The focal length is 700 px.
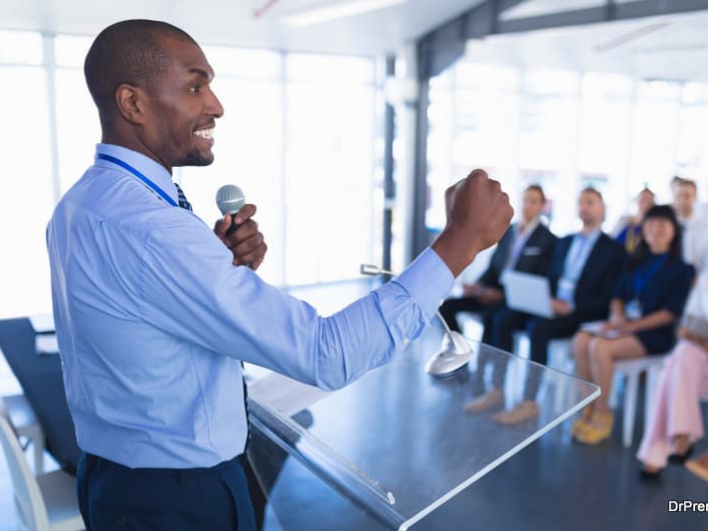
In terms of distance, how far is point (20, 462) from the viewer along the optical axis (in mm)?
2011

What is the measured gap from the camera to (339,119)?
9.09m

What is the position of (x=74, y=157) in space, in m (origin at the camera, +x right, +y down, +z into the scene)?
(-2.87, -1.11, 7.25)

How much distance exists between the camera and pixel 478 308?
207 inches

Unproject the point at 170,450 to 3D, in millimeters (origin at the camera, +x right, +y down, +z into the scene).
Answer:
(-287, 290, 1105)

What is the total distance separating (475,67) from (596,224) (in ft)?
17.0

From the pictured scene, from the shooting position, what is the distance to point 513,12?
7.21 metres

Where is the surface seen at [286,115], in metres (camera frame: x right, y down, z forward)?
(-0.79, -1.76, 8.29)

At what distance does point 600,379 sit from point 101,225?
3579 mm

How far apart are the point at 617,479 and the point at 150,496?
3.01 meters

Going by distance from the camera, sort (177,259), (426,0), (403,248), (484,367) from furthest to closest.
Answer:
(403,248), (426,0), (484,367), (177,259)

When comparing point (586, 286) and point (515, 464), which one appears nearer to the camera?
point (515, 464)

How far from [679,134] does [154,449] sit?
35.5ft

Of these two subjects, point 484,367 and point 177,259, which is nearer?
point 177,259

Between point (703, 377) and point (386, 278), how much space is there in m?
5.14

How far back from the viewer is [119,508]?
3.82ft

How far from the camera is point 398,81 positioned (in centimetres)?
834

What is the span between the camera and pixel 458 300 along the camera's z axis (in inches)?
207

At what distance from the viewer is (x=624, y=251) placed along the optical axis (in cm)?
451

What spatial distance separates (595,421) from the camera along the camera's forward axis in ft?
13.3

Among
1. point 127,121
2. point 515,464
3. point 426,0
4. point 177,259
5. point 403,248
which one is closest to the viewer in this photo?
point 177,259

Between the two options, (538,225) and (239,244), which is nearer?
(239,244)

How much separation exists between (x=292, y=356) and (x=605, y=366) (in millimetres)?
3461
